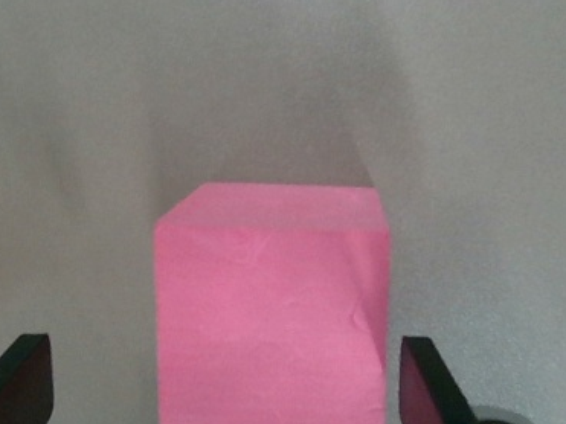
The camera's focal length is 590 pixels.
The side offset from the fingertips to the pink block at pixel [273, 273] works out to 0.5 inches to the right.
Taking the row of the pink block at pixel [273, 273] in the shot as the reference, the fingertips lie below it.
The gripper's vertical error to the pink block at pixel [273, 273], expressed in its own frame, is 1.3 inches up.
